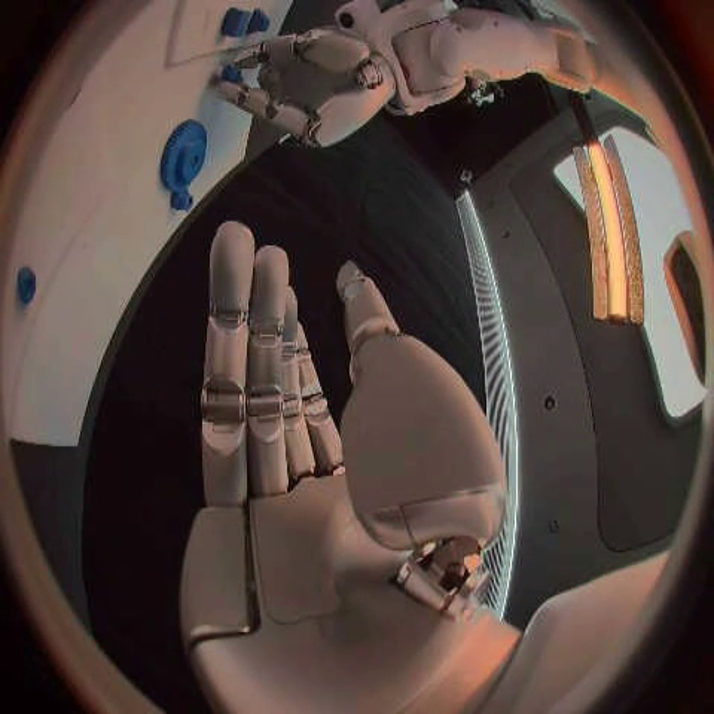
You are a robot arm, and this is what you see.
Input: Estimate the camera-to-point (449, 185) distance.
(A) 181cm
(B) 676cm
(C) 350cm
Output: (A)
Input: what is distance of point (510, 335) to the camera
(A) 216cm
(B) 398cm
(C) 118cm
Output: (C)
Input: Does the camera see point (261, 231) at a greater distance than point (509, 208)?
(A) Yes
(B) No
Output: (B)
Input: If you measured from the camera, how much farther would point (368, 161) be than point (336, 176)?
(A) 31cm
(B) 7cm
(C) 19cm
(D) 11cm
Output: (C)
